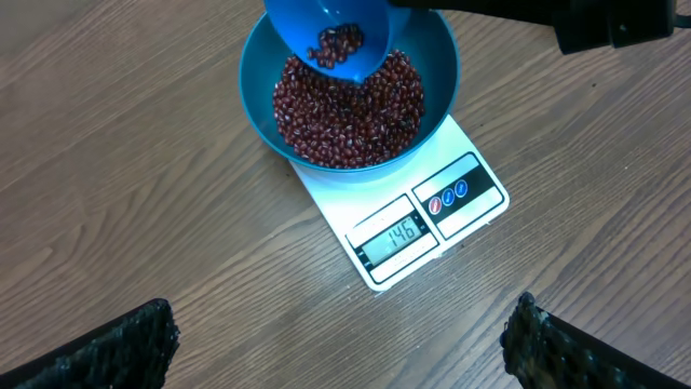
Please tell me whether the spot at <513, 258> or the scoop at <323, 26> is farther from the camera.
the spot at <513, 258>
Any idea how far the spot at <110, 196> is from the bowl at <254, 92>? In millimeters, please.
210 mm
Tell me how far into the scene the spot at <576, 162> sits, measured from the camera. In millimeters, please.
337 mm
Estimate the camera's range to the scale at <469, 205>. In millimeters, please.
319 mm
